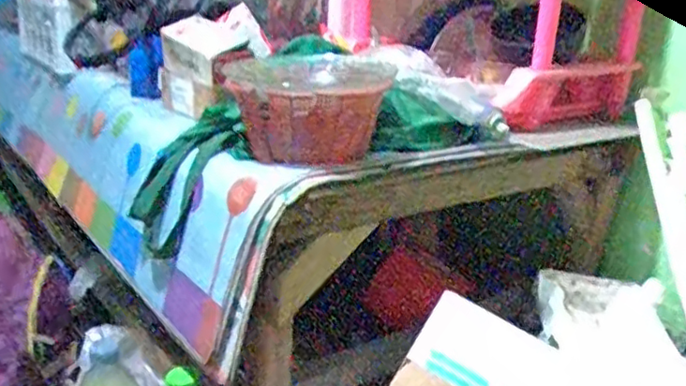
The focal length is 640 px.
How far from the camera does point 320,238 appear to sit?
73.8 centimetres

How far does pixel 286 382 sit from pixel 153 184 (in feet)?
1.01

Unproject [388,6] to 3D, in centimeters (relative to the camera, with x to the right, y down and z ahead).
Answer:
(8.6, -35.3, 120.6)

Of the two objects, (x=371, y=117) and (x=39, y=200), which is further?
(x=39, y=200)

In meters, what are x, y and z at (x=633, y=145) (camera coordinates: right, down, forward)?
(0.471, -0.077, 1.038)

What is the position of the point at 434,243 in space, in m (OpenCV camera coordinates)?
(0.129, 0.071, 0.898)

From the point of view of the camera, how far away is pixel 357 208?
2.486 ft

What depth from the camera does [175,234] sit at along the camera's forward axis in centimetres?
80.9

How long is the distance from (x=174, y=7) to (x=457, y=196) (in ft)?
1.71

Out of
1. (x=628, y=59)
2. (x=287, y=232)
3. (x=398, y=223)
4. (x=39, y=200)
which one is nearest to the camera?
(x=287, y=232)

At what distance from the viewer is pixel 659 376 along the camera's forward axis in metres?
0.94

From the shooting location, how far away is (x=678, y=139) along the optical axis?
3.169ft

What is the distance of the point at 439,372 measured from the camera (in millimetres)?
705

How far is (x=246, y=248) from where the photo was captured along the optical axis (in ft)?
2.32

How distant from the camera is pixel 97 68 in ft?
3.72

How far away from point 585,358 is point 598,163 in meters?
0.30

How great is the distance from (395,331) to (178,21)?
0.56 m

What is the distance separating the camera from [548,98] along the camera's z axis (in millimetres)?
946

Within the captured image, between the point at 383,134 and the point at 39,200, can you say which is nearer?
the point at 383,134

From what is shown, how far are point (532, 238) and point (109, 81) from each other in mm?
788

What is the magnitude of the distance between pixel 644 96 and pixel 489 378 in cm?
55.5

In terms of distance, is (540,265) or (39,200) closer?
(540,265)

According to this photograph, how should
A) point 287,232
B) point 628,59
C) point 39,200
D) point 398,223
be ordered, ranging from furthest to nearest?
point 39,200 → point 628,59 → point 398,223 → point 287,232
